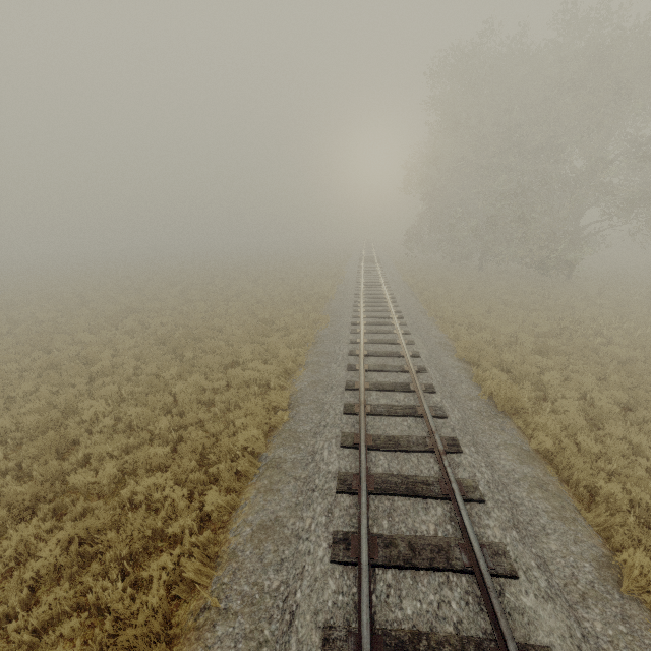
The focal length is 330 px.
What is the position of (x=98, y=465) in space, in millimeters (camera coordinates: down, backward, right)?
(3050, -7098, -4957)

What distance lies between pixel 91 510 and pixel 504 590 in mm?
7084

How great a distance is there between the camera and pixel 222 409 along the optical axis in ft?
30.9

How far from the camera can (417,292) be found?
2375cm

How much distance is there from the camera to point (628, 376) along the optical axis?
34.6 feet

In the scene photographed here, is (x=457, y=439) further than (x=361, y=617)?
Yes

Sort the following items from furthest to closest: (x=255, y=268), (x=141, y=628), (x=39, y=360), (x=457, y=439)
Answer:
(x=255, y=268)
(x=39, y=360)
(x=457, y=439)
(x=141, y=628)

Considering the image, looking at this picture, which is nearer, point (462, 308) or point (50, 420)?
point (50, 420)

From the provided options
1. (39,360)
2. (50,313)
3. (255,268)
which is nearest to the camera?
(39,360)

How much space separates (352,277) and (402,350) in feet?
55.3

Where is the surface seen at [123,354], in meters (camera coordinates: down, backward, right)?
(1.14, -12.75, -7.91)

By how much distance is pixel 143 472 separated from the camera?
6848 millimetres

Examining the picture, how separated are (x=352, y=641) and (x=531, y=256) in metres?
27.2

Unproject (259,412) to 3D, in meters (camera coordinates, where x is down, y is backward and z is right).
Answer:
(2.31, -8.66, -1.75)

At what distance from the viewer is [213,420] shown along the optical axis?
9.12 meters

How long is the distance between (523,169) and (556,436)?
20.6m

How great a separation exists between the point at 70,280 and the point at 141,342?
80.1ft

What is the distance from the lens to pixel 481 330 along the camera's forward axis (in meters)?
15.0

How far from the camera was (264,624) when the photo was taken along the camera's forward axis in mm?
4004

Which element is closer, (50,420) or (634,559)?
(634,559)

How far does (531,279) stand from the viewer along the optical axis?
25.9m

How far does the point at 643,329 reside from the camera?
14.0 metres
